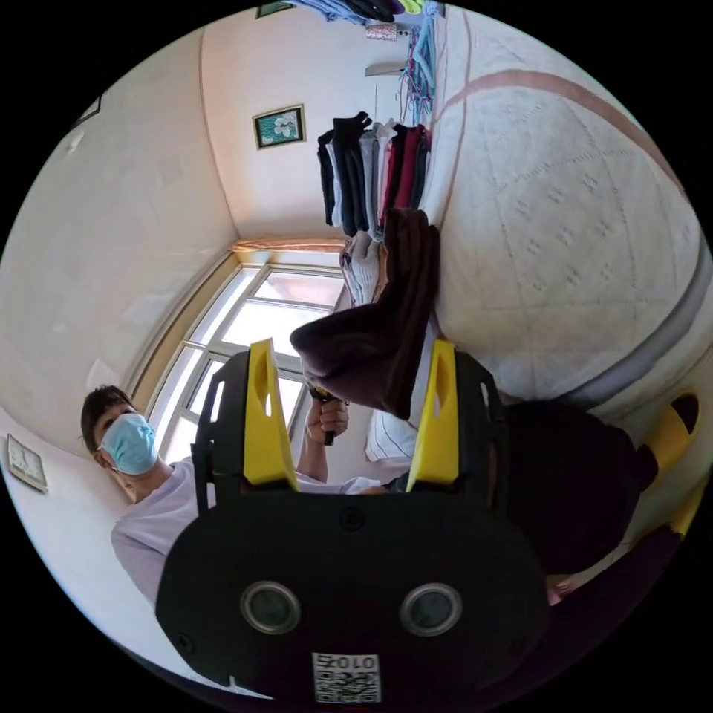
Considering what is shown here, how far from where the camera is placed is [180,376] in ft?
6.078

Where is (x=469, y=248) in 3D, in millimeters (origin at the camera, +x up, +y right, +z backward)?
(80, 78, -117)

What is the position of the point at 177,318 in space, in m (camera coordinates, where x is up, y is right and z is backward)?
(0.553, -2.075, -1.847)

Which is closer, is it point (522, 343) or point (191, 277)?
point (522, 343)

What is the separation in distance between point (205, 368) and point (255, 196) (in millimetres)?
2156

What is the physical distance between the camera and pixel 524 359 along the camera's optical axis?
0.366 ft

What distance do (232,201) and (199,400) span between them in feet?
8.209

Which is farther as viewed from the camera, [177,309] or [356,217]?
[177,309]

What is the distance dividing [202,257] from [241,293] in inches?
28.65

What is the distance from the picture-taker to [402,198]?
503mm

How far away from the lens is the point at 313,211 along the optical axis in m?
2.060

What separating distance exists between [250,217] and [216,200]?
53.9 cm

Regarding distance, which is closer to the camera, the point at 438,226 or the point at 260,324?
the point at 438,226

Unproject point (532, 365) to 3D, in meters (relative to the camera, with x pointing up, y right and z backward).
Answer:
(0.001, 0.116, -0.108)

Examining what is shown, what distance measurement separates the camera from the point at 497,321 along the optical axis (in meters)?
0.114

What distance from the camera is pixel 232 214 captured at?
2.100m

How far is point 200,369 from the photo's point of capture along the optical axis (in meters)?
1.910

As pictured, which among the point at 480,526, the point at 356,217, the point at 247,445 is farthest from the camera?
the point at 356,217

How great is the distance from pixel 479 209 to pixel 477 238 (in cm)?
1.9

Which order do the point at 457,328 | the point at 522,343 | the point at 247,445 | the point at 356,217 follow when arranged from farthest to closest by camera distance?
the point at 356,217 > the point at 457,328 > the point at 522,343 > the point at 247,445

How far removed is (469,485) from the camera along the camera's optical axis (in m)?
0.057

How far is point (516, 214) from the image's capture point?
0.226 ft

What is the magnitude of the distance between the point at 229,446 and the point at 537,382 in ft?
0.594
